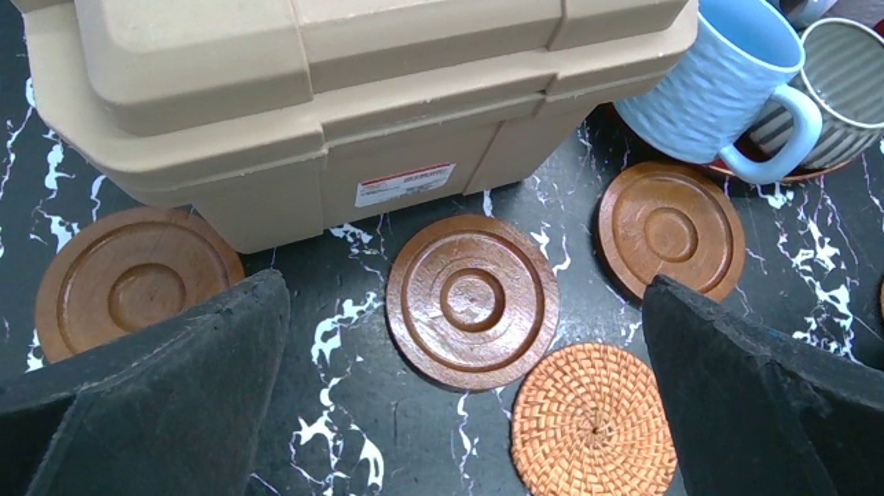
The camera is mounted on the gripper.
The side of the image the woven coaster at pixel (594, 459) must move toward to reach the tan toolbox at pixel (327, 47) is the left.
From the camera's view, relative to the tan toolbox at pixel (327, 47), the brown coaster at pixel (473, 298) is on the right.
Vertical direction in the photo, the brown coaster at pixel (473, 298) to the tan toolbox at pixel (327, 47): up.
Pushing the tan toolbox at pixel (327, 47) to the brown coaster at pixel (473, 298) moves it, in depth from the camera, farther
Considering only the image's vertical axis, the way the woven coaster at pixel (594, 459) lies from the brown coaster at pixel (473, 298) is down.
Along the camera's depth axis, the tan toolbox at pixel (327, 47) relative to the woven coaster at pixel (594, 459) is closer.
